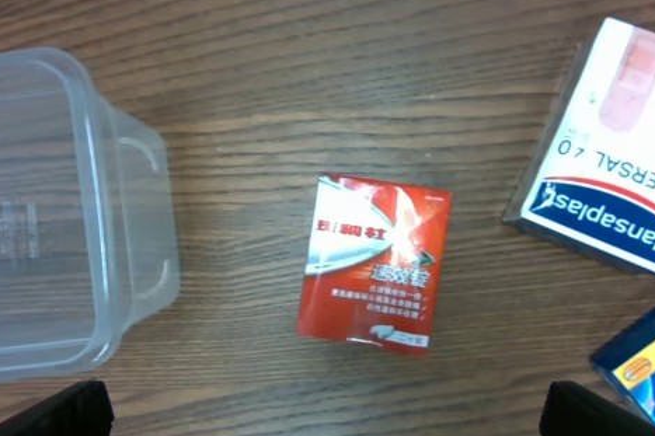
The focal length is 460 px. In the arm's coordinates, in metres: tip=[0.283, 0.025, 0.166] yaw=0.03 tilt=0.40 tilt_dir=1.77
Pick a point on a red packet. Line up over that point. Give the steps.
Red packet: pixel (375, 264)
Spot straight below the gripper: (341, 297)
Gap right in the image ≈ 0.018 m
Gap up in the image ≈ 0.017 m
Image right, in the arm's axes = (cos(yaw), sin(yaw)) = (cos(0.03), sin(0.03)) = (1.000, 0.030)
Image up, in the arm's axes = (-sin(yaw), cos(yaw)) = (-0.030, 1.000)
Move = gap right * image right + gap up * image up = 0.018 * (1.000, 0.030) + 0.017 * (-0.030, 1.000) = (0.017, 0.018) m
Target = tip + move = (0.283, 0.025) + (0.017, 0.018) = (0.300, 0.043) m
Length of the move = sqrt(0.017^2 + 0.018^2) = 0.025 m
Lined up already (within 0.02 m)? 0.025 >= 0.02, so no
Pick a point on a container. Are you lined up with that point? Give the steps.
Container: pixel (133, 271)
Spot straight below the gripper: (341, 297)
Gap right in the image ≈ -0.097 m
Gap up in the image ≈ 0.016 m
Image right, in the arm's axes = (cos(yaw), sin(yaw)) = (cos(0.03), sin(0.03)) = (1.000, 0.030)
Image up, in the arm's axes = (-sin(yaw), cos(yaw)) = (-0.030, 1.000)
Move = gap right * image right + gap up * image up = -0.097 * (1.000, 0.030) + 0.016 * (-0.030, 1.000) = (-0.097, 0.013) m
Target = tip + move = (0.283, 0.025) + (-0.097, 0.013) = (0.186, 0.038) m
Length of the move = sqrt((-0.097)^2 + 0.013^2) = 0.098 m
Lined up (within 0.02 m)? 0.098 >= 0.02, so no
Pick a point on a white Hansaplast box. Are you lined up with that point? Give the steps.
White Hansaplast box: pixel (624, 150)
Spot straight below the gripper: (341, 297)
Gap right in the image ≈ 0.138 m
Gap up in the image ≈ 0.074 m
Image right, in the arm's axes = (cos(yaw), sin(yaw)) = (cos(0.03), sin(0.03)) = (1.000, 0.030)
Image up, in the arm's axes = (-sin(yaw), cos(yaw)) = (-0.030, 1.000)
Move = gap right * image right + gap up * image up = 0.138 * (1.000, 0.030) + 0.074 * (-0.030, 1.000) = (0.136, 0.078) m
Target = tip + move = (0.283, 0.025) + (0.136, 0.078) = (0.419, 0.103) m
Length of the move = sqrt(0.136^2 + 0.078^2) = 0.157 m
Lined up (within 0.02 m)? 0.157 >= 0.02, so no
